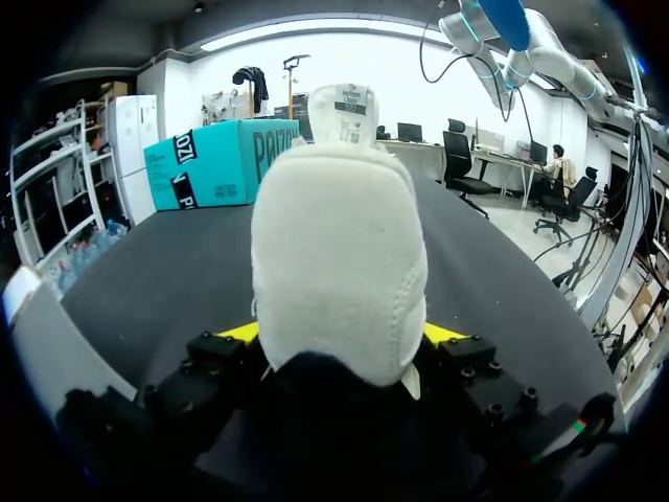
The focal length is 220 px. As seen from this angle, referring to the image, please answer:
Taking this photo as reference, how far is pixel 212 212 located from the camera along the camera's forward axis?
0.35 meters

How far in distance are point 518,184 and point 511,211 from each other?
44.01 inches

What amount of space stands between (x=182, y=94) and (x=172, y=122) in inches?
21.14

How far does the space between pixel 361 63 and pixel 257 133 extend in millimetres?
3094

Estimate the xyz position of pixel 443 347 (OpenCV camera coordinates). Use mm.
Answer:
(38, 38, 69)

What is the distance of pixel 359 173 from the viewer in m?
0.05

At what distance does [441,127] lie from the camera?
2.68 metres

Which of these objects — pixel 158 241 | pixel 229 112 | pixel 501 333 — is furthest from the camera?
pixel 229 112

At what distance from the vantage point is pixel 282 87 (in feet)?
7.91

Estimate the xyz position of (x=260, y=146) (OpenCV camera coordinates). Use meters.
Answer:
(-0.159, -0.199, 0.392)

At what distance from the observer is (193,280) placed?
0.616 ft

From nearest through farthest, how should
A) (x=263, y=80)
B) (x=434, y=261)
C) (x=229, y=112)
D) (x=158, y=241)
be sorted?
(x=434, y=261), (x=158, y=241), (x=263, y=80), (x=229, y=112)

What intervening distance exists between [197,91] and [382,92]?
2964 millimetres

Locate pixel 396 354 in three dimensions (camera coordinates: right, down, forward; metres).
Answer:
(0.017, 0.033, 0.059)

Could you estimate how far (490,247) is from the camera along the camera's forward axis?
240 mm

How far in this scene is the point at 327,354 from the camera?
58 mm

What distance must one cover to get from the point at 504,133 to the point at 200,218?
13.695ft

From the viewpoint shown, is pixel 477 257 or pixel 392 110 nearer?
pixel 477 257

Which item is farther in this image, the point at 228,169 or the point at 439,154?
the point at 439,154

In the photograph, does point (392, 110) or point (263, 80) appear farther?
point (392, 110)

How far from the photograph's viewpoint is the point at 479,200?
8.894ft

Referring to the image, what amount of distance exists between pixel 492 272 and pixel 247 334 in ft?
0.77

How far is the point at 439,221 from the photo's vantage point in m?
0.31
